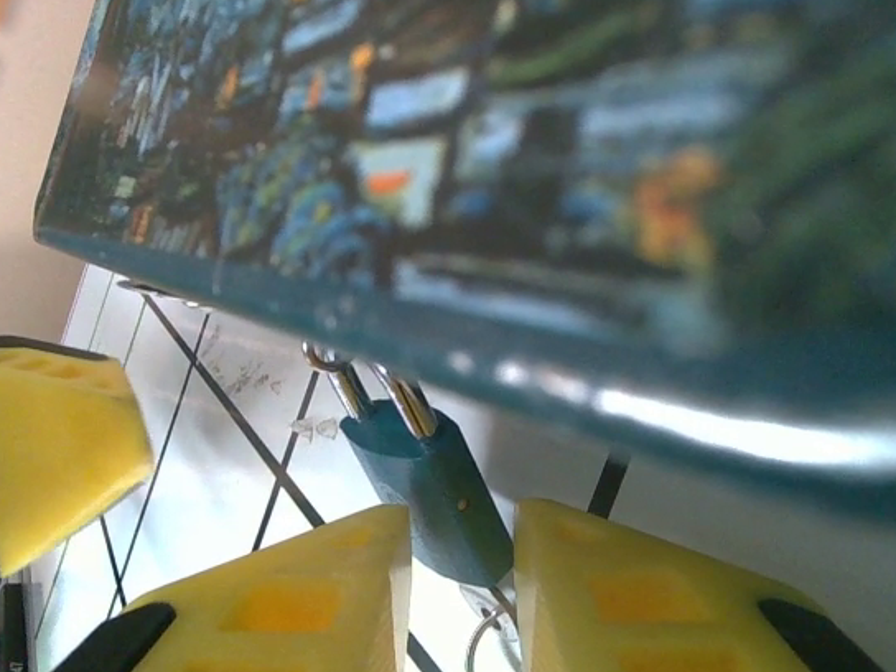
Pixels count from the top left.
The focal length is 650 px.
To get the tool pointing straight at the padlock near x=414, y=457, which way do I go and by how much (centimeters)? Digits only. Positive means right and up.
(-0.7, +1.4)
